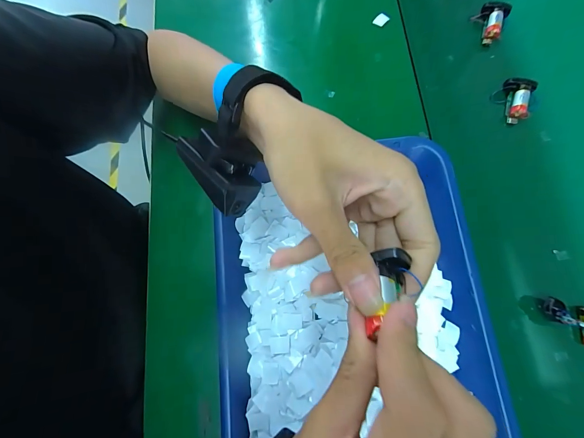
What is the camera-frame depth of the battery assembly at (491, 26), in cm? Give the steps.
Edge pixels: (502, 2), (483, 46)
Real size across the line of sight ≈ 6.2 cm
Size in the image = √((502 - 483)² + (46 - 2)²) = 48 px
Focal length ≈ 290 px
Distance = focal length × real size / size in the image = 290 × 6.2 / 48 = 37.5 cm
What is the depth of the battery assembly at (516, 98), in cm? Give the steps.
Edge pixels: (513, 77), (513, 125)
Real size across the line of sight ≈ 5.7 cm
Size in the image = 125 - 77 = 48 px
Distance = focal length × real size / size in the image = 290 × 5.7 / 48 = 34.4 cm
